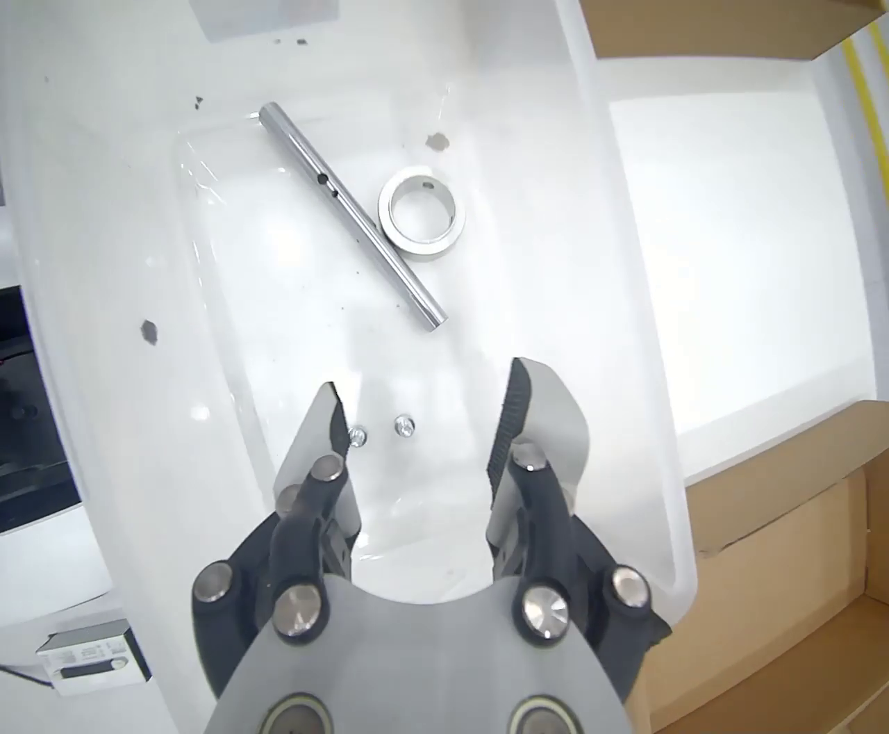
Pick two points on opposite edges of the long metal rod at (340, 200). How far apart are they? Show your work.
Physical size ≈ 16.3 cm
Edge pixels: (263, 105), (441, 323)
Apparent size = √((441 − 263)² + (323 − 105)²) = 281 px
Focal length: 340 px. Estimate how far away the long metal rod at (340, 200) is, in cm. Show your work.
Depth = focal length × physical size / apparent size = 340 × 16.3 / 281 = 19.7 cm
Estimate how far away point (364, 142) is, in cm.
19.8
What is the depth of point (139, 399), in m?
0.181
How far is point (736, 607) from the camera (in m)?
0.249
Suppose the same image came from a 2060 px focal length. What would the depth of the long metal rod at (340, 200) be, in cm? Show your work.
Depth = focal length × physical size / apparent size = 2060 × 16.3 / 281 = 119.5 cm
